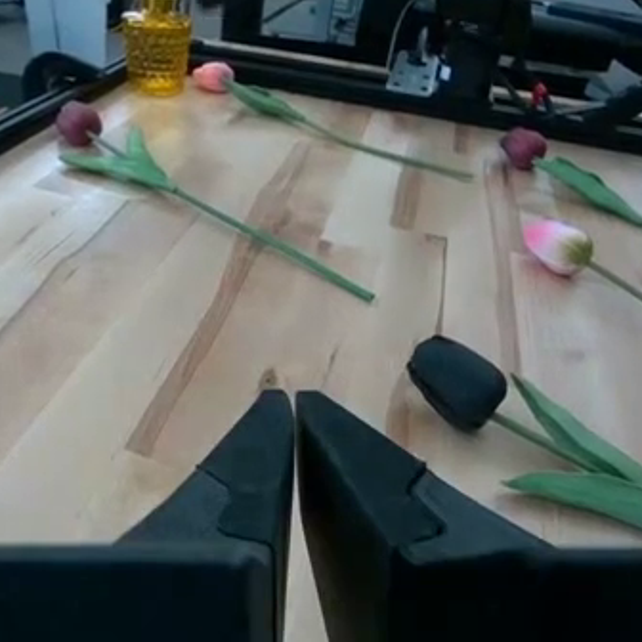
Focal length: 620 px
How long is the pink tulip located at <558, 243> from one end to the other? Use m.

0.048 m.

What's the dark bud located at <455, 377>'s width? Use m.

0.044 m.

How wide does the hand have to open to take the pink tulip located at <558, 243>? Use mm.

30 mm.

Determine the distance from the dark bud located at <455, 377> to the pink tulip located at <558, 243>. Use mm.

186 mm.

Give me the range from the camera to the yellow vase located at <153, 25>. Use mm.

622 mm.

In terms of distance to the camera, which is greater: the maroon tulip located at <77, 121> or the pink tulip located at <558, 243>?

The maroon tulip.

